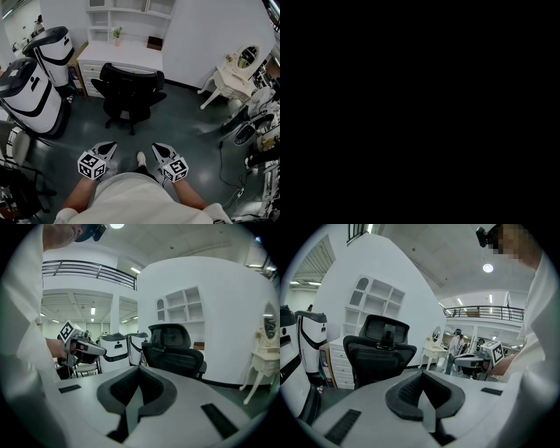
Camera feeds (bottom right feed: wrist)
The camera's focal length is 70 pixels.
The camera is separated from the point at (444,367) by 9 feet.
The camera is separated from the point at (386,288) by 4 feet.
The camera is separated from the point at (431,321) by 7 feet.
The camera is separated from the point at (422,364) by 7 feet.
